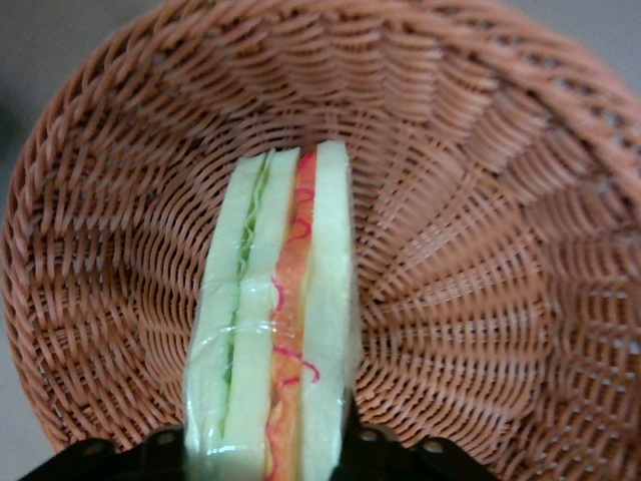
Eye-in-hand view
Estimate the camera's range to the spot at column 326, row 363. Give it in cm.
11.8 cm.
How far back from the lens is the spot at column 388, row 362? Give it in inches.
7.6 in.
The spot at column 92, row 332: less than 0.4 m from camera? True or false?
True.
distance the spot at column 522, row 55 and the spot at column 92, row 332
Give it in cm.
22.9 cm.
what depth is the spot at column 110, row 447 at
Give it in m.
0.109 m.
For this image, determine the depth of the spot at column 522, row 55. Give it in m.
0.113 m.
